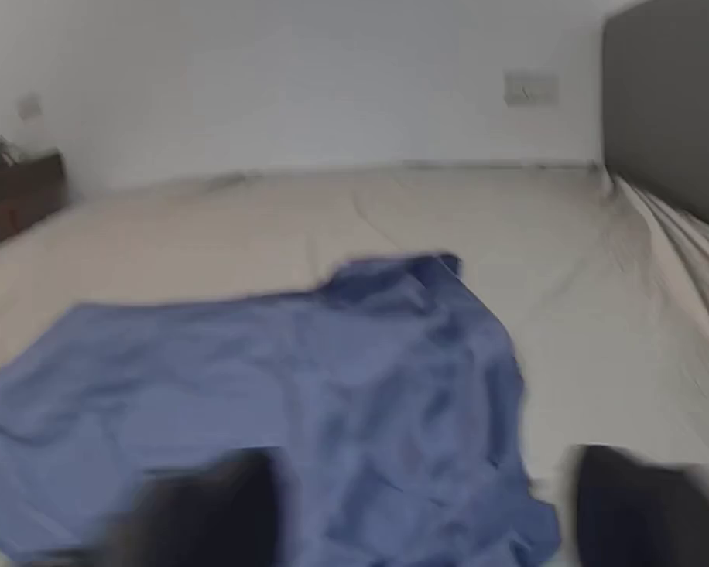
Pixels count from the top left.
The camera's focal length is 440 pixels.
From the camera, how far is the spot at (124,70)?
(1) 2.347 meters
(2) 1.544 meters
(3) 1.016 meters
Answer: 2
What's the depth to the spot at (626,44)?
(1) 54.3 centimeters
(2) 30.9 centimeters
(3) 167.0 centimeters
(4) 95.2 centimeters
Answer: 4
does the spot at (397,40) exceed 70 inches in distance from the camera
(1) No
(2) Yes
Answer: 1
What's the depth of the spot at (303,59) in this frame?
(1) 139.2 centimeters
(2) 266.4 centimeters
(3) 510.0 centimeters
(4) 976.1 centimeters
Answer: 1
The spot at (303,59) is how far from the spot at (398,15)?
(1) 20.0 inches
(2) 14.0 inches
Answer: 2
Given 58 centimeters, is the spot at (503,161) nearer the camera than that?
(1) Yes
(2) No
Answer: 2
